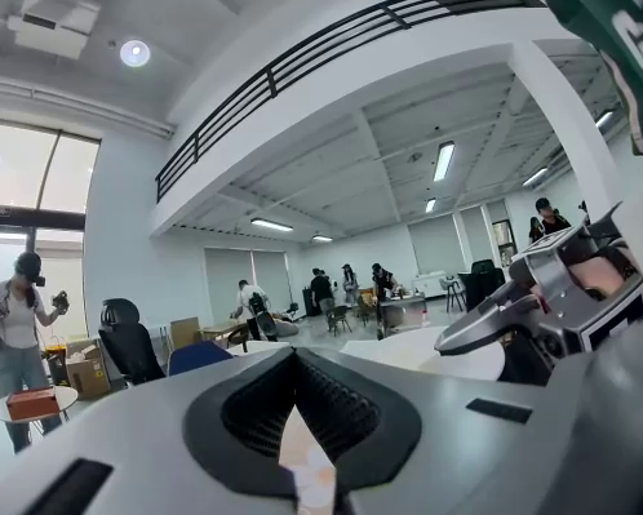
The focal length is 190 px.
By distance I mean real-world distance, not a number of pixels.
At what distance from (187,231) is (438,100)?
4.58m

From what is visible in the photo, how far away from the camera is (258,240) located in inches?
213.66

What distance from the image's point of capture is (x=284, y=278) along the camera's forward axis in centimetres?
595.9

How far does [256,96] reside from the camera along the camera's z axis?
5.877ft

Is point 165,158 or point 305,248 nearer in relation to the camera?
point 165,158

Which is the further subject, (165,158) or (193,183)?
(165,158)

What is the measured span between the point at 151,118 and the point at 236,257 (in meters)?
3.75

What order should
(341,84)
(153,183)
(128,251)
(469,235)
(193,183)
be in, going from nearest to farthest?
1. (341,84)
2. (193,183)
3. (128,251)
4. (153,183)
5. (469,235)

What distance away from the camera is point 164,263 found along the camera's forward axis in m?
2.91

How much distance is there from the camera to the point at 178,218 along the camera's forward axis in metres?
2.45

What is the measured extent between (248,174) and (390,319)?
134.10 inches

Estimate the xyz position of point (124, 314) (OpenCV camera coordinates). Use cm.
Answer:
(-105.7, 32.4, 72.4)

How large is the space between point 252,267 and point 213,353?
4.29m

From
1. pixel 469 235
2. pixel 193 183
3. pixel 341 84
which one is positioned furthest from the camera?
pixel 469 235

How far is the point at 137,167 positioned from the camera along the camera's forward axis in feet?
8.36

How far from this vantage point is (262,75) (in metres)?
1.76

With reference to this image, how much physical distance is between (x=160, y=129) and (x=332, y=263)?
5631 millimetres

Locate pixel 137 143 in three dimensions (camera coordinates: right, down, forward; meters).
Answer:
(-3.608, -2.331, 2.527)

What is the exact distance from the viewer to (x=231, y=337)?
3274mm

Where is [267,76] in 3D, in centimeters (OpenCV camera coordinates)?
(-53.9, -208.6, 168.8)

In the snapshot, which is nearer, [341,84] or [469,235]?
[341,84]

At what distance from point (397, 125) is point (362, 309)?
12.073 feet

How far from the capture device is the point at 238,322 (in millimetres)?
3682
